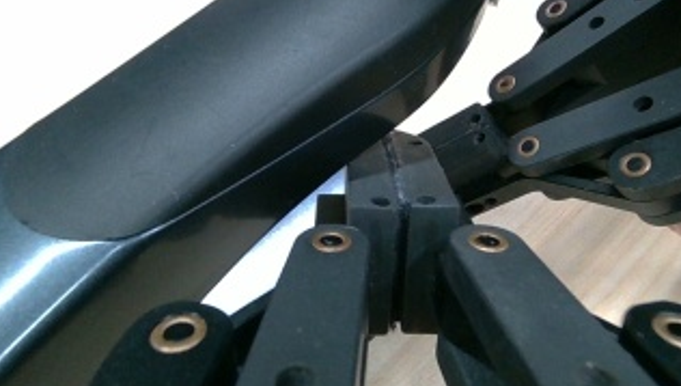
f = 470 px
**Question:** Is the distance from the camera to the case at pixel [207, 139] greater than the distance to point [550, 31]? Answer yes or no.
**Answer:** no

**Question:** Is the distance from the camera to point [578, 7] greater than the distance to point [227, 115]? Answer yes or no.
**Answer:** yes

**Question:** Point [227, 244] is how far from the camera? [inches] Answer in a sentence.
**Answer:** Point [227, 244] lies at roughly 3.0 inches from the camera.

